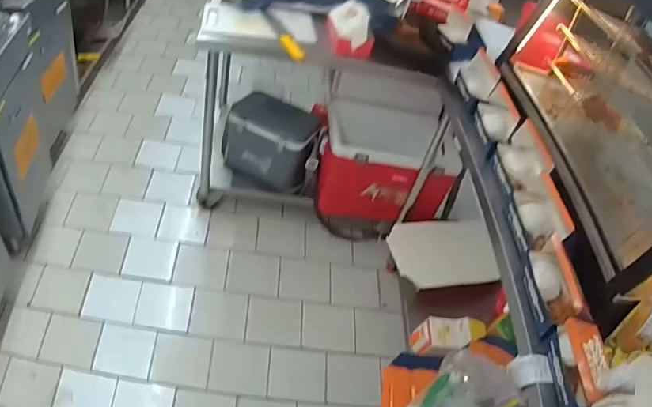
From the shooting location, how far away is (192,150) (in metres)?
2.138

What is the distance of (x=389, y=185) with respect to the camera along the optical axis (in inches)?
74.80

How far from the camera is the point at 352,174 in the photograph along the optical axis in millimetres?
1818

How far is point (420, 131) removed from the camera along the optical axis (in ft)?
5.686

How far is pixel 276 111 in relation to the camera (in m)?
1.679

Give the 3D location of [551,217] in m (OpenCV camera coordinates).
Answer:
(0.550, 0.026, 1.089)

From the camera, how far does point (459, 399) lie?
1.079m

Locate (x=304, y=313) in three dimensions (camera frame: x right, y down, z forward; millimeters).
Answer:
(-77, 406, 1773)

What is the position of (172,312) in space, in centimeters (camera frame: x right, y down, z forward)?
(-53.4, 38.4, 161.7)

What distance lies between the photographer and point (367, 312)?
1.808 meters

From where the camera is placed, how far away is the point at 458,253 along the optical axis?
6.125 feet

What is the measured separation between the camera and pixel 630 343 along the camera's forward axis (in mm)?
885
